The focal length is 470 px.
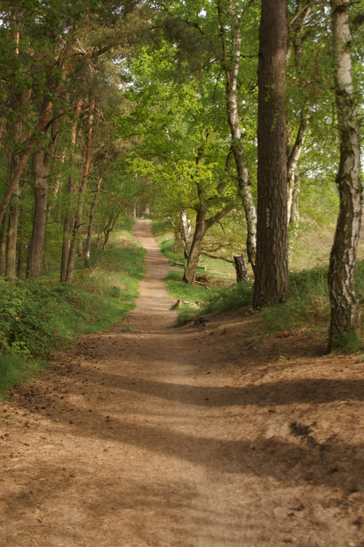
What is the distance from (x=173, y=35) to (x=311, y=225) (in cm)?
1259

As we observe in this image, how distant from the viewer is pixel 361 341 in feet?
21.4

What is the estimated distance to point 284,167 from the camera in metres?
10.5

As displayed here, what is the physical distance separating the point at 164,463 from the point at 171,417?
137 centimetres

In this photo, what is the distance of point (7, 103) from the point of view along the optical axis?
16803mm

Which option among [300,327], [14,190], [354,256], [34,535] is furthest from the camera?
[14,190]

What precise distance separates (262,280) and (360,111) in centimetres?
466

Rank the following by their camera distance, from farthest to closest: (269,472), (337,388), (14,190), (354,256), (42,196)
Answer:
1. (14,190)
2. (42,196)
3. (354,256)
4. (337,388)
5. (269,472)

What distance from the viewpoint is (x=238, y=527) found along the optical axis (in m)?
3.73

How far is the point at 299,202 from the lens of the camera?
22.3m

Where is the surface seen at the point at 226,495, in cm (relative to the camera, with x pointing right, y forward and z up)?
(38, 419, -191)

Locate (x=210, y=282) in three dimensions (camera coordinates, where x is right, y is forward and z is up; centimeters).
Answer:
(184, 3110, -55)

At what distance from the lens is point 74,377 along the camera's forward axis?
7.76m

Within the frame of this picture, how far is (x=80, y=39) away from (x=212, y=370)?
31.3ft

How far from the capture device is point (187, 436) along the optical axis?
18.1 ft

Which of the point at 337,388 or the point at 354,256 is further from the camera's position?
the point at 354,256

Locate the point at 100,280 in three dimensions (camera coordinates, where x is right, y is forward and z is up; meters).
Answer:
(-3.79, 22.01, -0.30)

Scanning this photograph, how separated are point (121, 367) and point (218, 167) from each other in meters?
15.3

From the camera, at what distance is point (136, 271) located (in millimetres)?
34267

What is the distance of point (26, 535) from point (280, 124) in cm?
911

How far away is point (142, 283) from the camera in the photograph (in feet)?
96.7

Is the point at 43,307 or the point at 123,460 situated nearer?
the point at 123,460

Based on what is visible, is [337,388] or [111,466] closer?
[111,466]
